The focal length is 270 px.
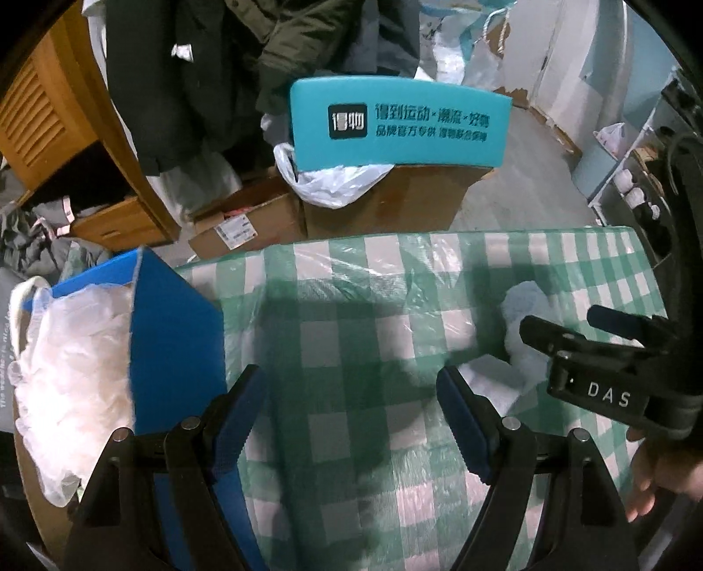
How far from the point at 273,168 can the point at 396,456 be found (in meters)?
0.688

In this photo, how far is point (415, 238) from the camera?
0.227 meters

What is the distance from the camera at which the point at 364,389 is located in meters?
0.190

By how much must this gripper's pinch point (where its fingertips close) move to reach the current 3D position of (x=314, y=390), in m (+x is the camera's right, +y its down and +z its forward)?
(-0.025, 0.033, 0.053)

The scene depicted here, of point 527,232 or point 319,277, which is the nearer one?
point 319,277

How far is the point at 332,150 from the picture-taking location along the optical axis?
1.085ft

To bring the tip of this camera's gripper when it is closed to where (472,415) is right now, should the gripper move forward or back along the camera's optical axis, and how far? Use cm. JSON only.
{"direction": "back", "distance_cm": 5.6}

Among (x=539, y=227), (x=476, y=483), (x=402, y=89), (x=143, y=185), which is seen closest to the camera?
(x=476, y=483)

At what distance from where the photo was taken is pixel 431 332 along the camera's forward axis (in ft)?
0.697

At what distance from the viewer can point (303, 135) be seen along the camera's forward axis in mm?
309

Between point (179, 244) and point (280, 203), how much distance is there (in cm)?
40.8

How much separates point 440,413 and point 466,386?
4.63 inches

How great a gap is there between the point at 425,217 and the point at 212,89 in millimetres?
467

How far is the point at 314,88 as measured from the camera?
26.2cm

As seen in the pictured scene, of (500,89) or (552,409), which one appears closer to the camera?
(552,409)

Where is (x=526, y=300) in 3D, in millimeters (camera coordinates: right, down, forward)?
(147, 3, 190)

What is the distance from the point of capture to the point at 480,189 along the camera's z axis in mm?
781

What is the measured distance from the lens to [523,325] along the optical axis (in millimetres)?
143

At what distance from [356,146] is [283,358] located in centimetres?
29.5

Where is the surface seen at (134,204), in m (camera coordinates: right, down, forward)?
(-0.553, -0.235, 0.496)

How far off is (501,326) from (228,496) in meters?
0.261

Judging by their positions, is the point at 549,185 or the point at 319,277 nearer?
the point at 319,277

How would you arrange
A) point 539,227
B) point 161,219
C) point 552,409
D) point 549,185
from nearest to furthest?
1. point 552,409
2. point 161,219
3. point 539,227
4. point 549,185

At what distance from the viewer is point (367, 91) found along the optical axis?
272 millimetres

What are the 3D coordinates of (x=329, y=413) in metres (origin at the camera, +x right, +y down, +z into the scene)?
(-0.014, 0.084, 0.179)

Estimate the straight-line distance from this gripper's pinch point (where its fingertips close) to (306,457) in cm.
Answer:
8.9

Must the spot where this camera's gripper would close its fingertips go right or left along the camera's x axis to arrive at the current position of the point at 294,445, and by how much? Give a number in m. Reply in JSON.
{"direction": "left", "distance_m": 0.038}
